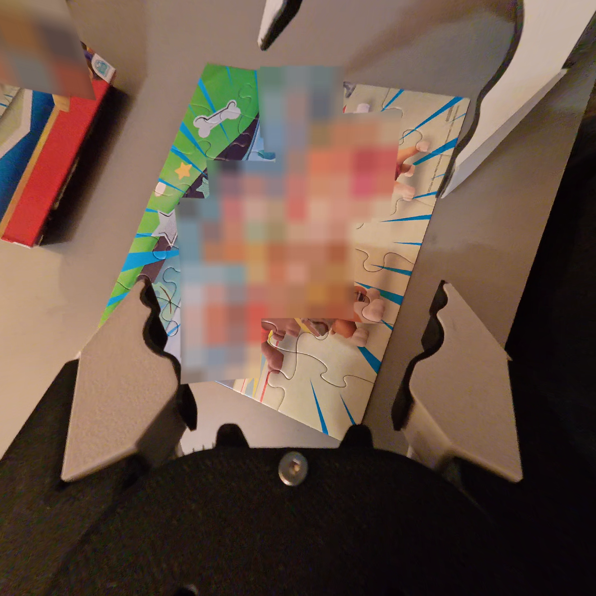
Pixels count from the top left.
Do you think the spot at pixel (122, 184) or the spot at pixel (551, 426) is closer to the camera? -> the spot at pixel (551, 426)
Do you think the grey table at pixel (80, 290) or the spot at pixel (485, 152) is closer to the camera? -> the spot at pixel (485, 152)
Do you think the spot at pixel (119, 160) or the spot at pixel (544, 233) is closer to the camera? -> the spot at pixel (544, 233)
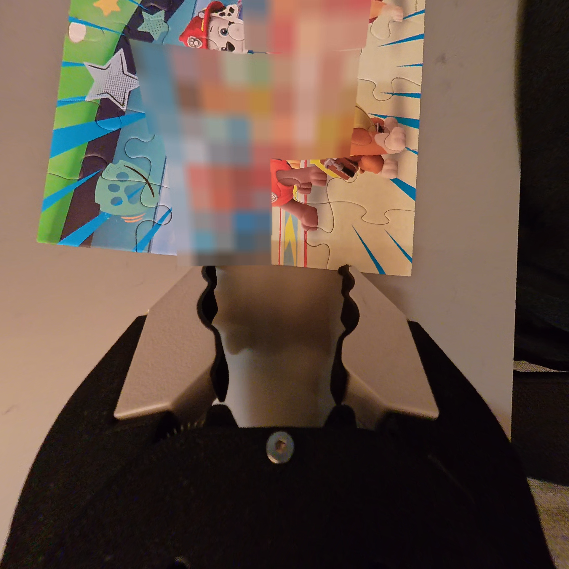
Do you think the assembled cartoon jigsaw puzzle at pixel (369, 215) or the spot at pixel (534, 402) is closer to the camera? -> the assembled cartoon jigsaw puzzle at pixel (369, 215)
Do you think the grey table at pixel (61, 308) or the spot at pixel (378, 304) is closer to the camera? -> the spot at pixel (378, 304)
